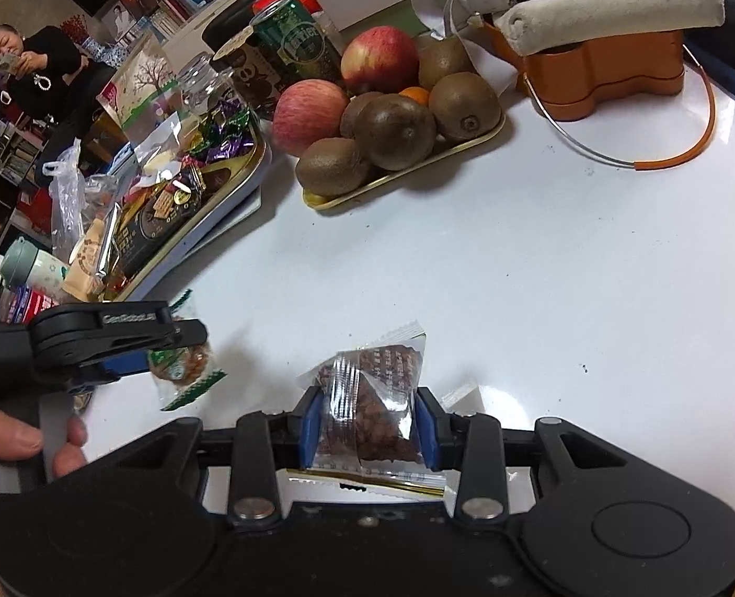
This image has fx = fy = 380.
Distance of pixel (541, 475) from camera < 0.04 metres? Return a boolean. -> False
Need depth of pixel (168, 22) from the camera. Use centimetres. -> Roughly 177.8 centimetres
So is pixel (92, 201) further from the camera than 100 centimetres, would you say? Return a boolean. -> False
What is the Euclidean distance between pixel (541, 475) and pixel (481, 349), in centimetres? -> Roughly 15.0 centimetres
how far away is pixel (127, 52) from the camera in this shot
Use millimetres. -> Roughly 1739 millimetres
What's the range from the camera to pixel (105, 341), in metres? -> Roughly 0.166 metres
